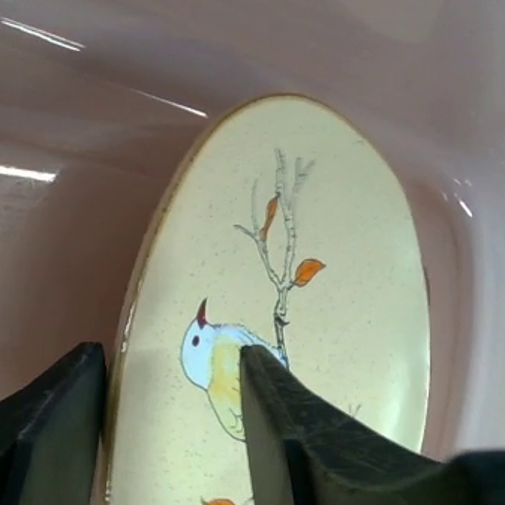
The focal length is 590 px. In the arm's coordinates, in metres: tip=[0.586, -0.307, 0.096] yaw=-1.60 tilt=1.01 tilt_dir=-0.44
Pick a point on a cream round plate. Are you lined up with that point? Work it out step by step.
Cream round plate: at (282, 248)
Where the gripper would land if lowered straight down: (167, 353)
Offset right in the picture ≈ 0.043 m
Offset up in the picture ≈ 0.029 m
Picture right, in the arm's axes = (cos(yaw), sin(yaw)) = (cos(-1.60), sin(-1.60)) = (-0.029, -1.000)
Picture up, in the arm's axes = (-sin(yaw), cos(yaw)) = (1.000, -0.029)
Move = offset right × picture right + offset up × picture up = 0.043 × (-0.029, -1.000) + 0.029 × (1.000, -0.029) = (0.028, -0.044) m
New position = tip + move = (0.586, -0.307) + (0.028, -0.044) = (0.614, -0.351) m
Length of the move = √(0.028² + (-0.044)²) = 0.052 m
Lined up (within 0.02 m)? 0.052 ≥ 0.02, so no
